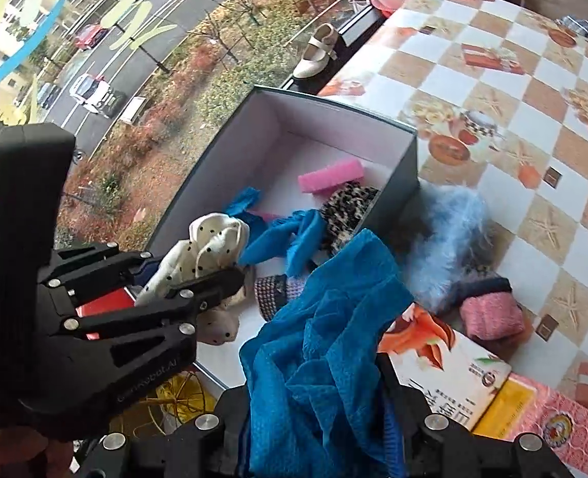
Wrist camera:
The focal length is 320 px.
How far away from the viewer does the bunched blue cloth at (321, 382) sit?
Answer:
8.7 centimeters
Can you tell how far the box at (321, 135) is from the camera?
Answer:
38.3 centimeters
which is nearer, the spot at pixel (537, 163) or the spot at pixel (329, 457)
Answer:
The spot at pixel (329, 457)
